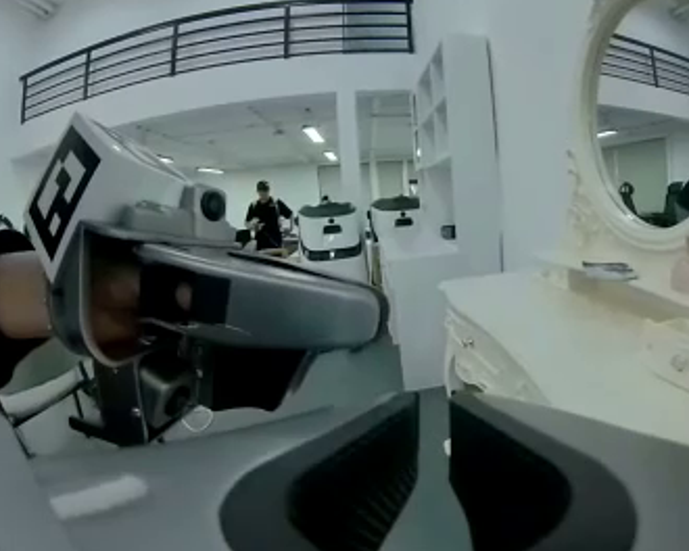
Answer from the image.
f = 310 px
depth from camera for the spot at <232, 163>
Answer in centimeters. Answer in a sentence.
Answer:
The depth of the spot at <232, 163> is 582.4 centimeters.
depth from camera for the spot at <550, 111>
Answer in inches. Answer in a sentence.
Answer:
From the lens, the spot at <550, 111> is about 34.7 inches away.
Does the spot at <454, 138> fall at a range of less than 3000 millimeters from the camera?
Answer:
Yes.
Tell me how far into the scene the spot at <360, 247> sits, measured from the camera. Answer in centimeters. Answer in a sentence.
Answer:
The spot at <360, 247> sits 300.0 centimeters from the camera.
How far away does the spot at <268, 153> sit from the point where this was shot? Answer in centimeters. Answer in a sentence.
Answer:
The distance between the lens and the spot at <268, 153> is 554.6 centimeters.
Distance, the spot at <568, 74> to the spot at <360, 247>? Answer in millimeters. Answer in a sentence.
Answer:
Measured point to point, the spot at <568, 74> and the spot at <360, 247> are 2384 millimeters apart.
